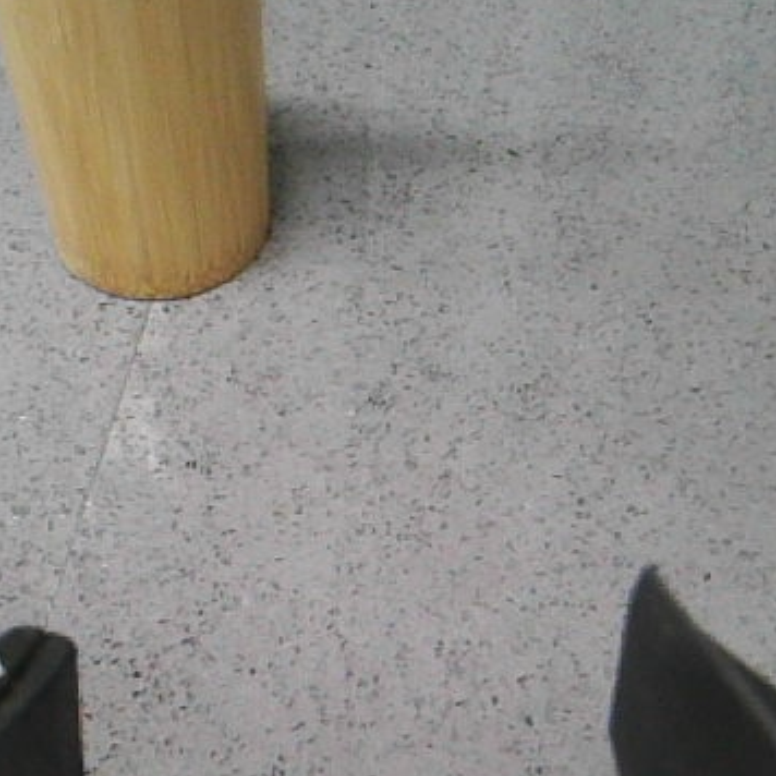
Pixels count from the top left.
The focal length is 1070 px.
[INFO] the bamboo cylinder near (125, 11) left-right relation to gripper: left
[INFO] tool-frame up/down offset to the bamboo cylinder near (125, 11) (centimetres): up 7
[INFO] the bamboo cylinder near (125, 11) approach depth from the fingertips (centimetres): 21
